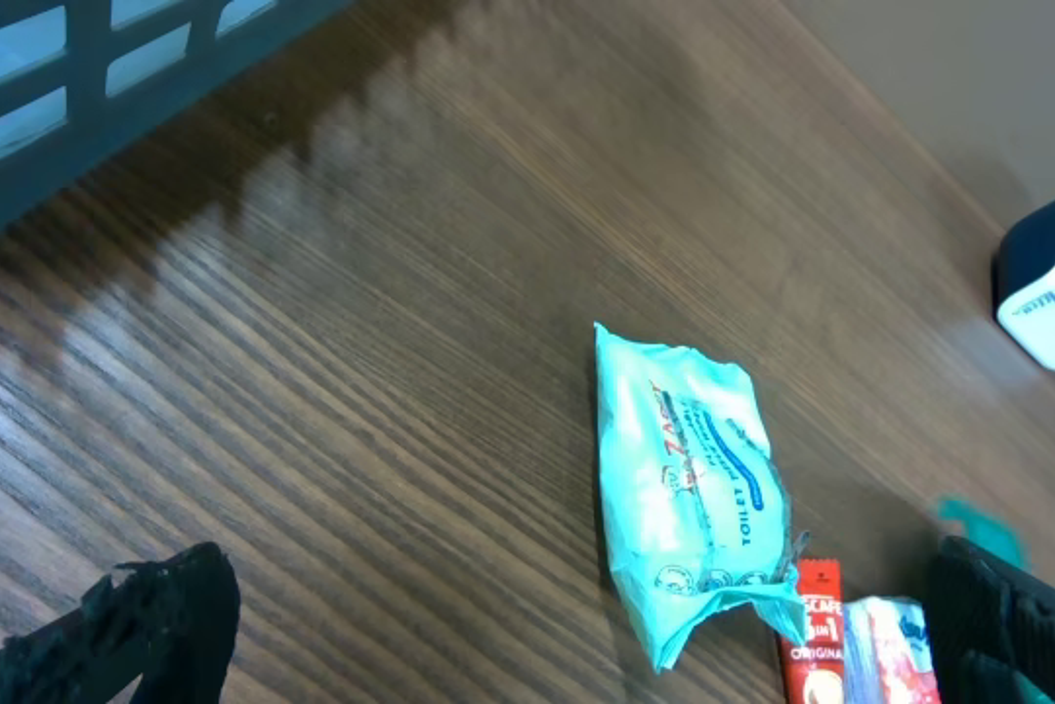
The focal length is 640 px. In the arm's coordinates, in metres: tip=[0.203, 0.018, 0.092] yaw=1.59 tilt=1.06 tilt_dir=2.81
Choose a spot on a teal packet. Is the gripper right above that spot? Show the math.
Teal packet: pixel (696, 501)
Where the gripper would land: (386, 633)
Error right in the image: about 0.084 m
Error up in the image: about 0.041 m
Image right, in the arm's axes = (cos(yaw), sin(yaw)) = (cos(1.59), sin(1.59)) = (-0.019, 1.000)
Image up, in the arm's axes = (-sin(yaw), cos(yaw)) = (-1.000, -0.019)
Move = error right * image right + error up * image up = 0.084 * (-0.019, 1.000) + 0.041 * (-1.000, -0.019) = (-0.043, 0.083) m
Target = tip + move = (0.203, 0.018) + (-0.043, 0.083) = (0.160, 0.101) m
Distance to move = sqrt((-0.043)^2 + 0.083^2) = 0.093 m
Lined up (within 0.02 m)? 0.093 >= 0.02, so no
